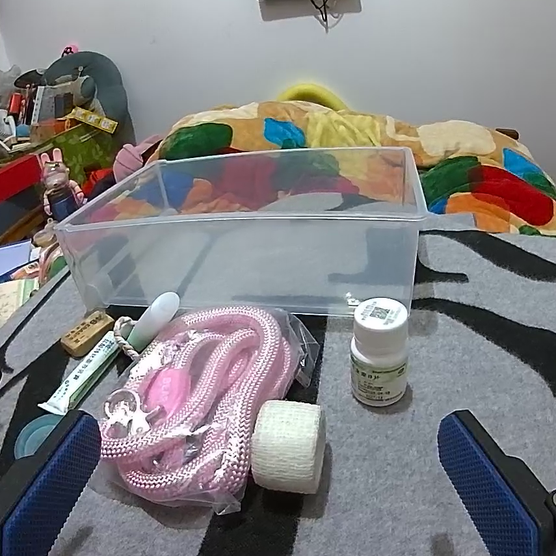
Width across the white pill bottle located at (382, 321), please. Round it. -> 1 inch
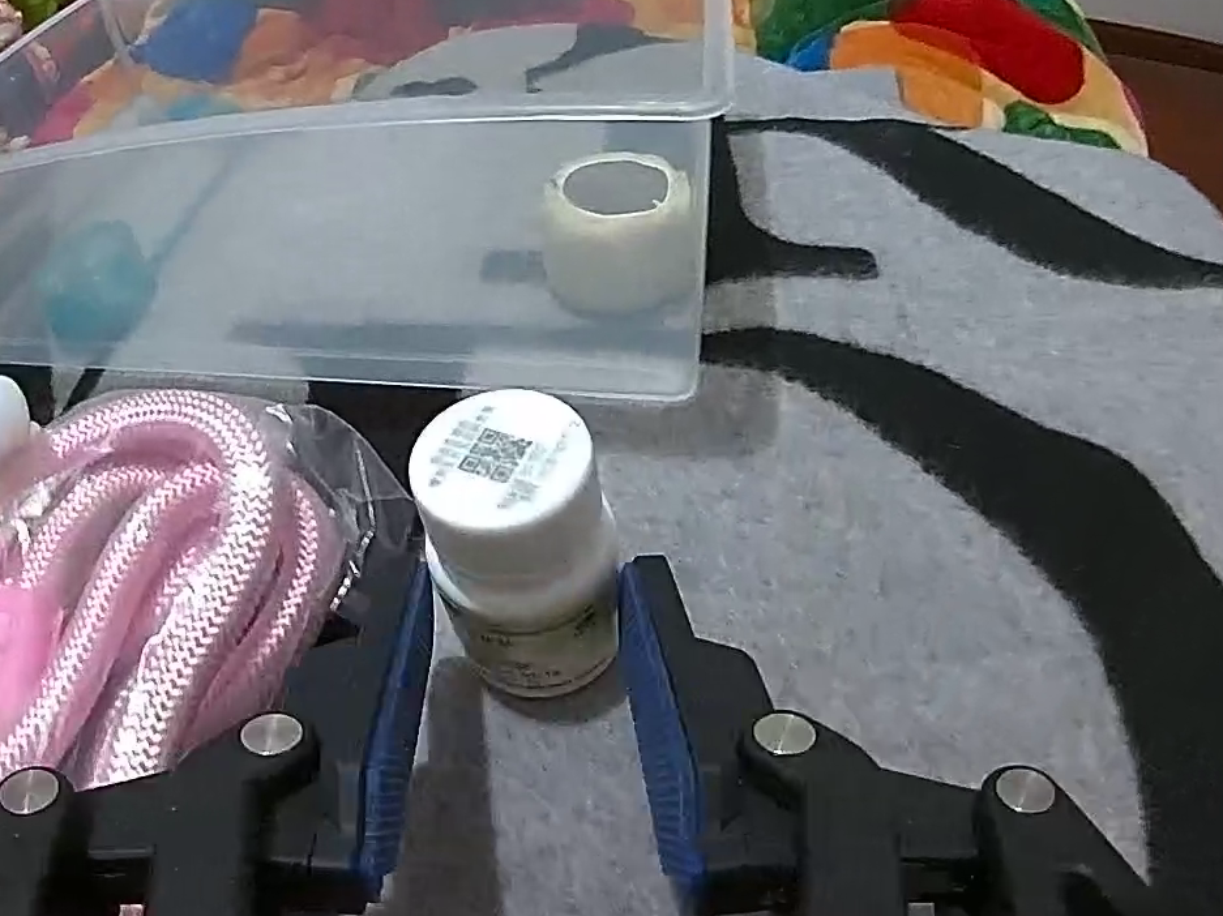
Width across the tape roll located at (615, 215), please. Round it. -> 1 inch
